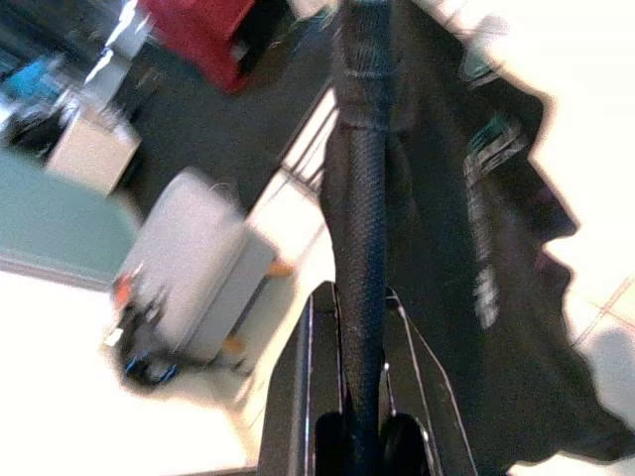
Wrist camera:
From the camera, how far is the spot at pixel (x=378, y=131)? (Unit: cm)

8.4 cm

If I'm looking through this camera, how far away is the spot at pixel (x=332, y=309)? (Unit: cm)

8.6 cm

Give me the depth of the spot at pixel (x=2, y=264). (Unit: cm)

127.6 cm

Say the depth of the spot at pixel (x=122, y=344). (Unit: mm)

1131 mm

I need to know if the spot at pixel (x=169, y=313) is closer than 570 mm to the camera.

no

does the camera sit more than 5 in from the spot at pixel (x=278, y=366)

no

